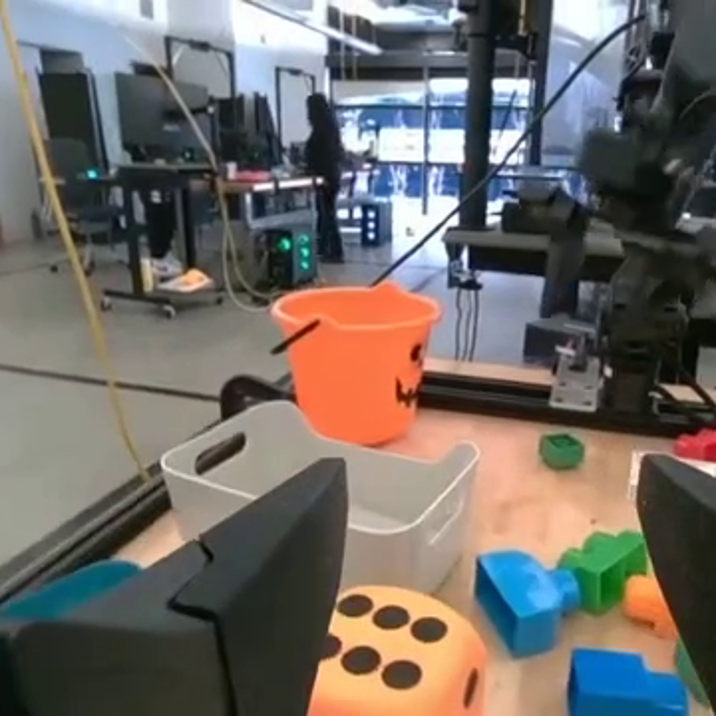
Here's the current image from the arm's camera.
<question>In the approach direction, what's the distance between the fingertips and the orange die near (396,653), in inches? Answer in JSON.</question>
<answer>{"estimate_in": 4.6}</answer>
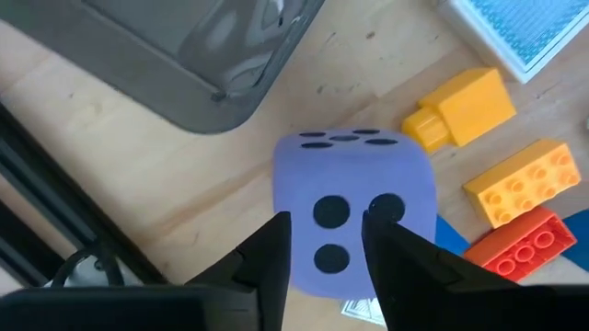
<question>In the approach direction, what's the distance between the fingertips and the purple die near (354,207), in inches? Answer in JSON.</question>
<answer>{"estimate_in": 0.8}</answer>
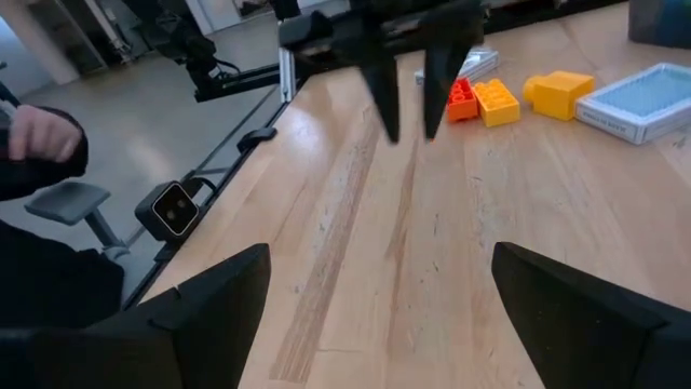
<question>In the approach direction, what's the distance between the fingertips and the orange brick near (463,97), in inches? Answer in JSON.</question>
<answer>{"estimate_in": 11.4}</answer>
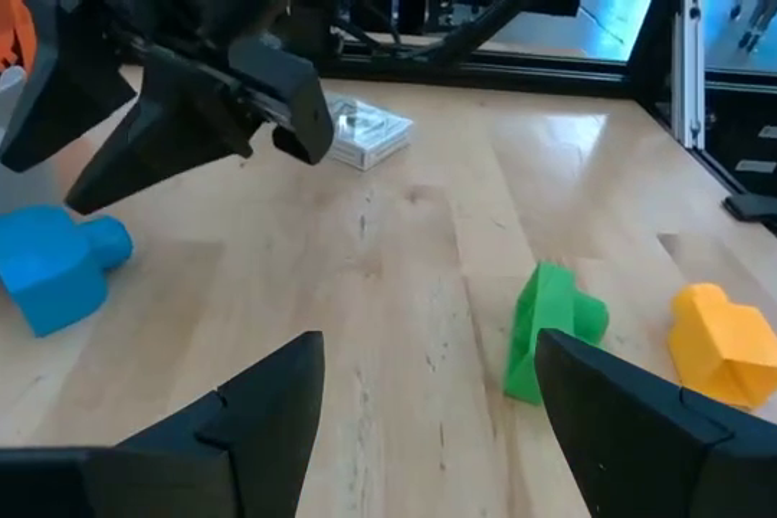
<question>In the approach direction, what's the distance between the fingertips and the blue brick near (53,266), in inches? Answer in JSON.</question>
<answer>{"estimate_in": 4.0}</answer>
